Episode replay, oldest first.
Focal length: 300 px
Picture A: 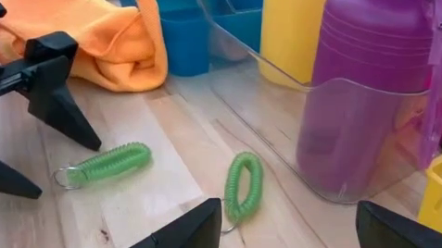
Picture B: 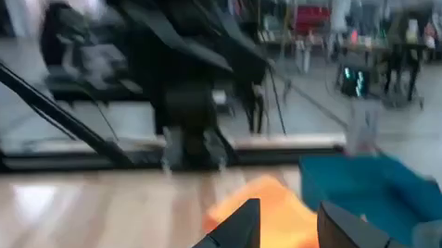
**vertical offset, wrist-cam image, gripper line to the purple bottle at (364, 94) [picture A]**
On the wrist cam picture, the purple bottle at (364, 94) is away from where the fingers aim, vertically, by 32 mm up.

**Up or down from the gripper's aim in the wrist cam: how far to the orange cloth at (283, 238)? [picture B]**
In the gripper's frame, the orange cloth at (283, 238)'s up/down displacement from the approach line is 152 mm down.

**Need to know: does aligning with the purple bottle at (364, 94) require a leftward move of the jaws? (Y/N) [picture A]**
N.

